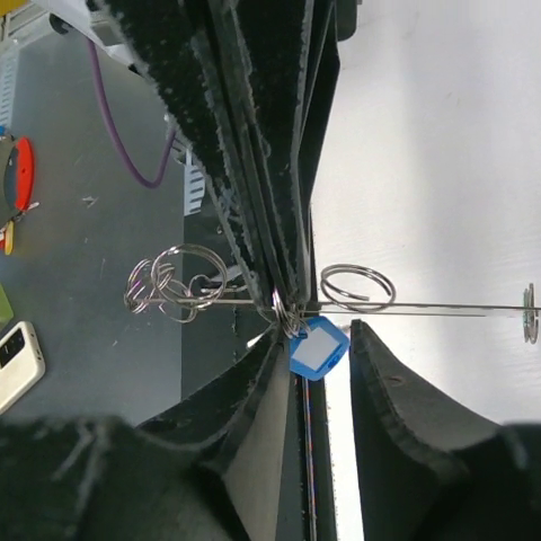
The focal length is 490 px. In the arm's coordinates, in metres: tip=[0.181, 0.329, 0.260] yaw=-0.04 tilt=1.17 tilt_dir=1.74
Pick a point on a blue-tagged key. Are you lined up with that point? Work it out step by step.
Blue-tagged key: at (320, 344)
Spot straight below the gripper: (335, 337)
Gap right in the image ≈ -0.006 m
Gap up in the image ≈ -0.002 m
Image right, in the arm's axes = (cos(yaw), sin(yaw)) = (cos(-0.04), sin(-0.04)) = (0.999, -0.040)
Image up, in the arm's axes = (-sin(yaw), cos(yaw)) = (0.040, 0.999)
Move = gap right · image right + gap up · image up = -0.006 · (0.999, -0.040) + (-0.002) · (0.040, 0.999) = (-0.006, -0.002) m
Goal = tip + move = (0.181, 0.329) + (-0.006, -0.002) = (0.175, 0.327) m
Length of the move = √((-0.006)² + (-0.002)²) = 0.006 m
Lined up (within 0.02 m)? 0.006 < 0.02, so yes
